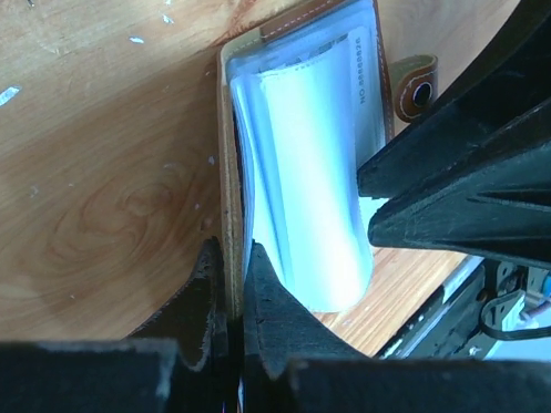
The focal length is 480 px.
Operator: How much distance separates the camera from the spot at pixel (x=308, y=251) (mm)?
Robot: 183 millimetres.
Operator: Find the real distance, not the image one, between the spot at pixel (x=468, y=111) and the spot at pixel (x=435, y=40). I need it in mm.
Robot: 67 millimetres.
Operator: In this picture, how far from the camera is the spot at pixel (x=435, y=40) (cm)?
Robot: 22.4 centimetres.
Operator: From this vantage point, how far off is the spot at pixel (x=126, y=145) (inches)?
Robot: 5.3 inches.
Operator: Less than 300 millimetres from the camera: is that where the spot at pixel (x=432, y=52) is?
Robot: Yep.
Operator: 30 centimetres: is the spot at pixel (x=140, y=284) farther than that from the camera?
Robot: Nope.
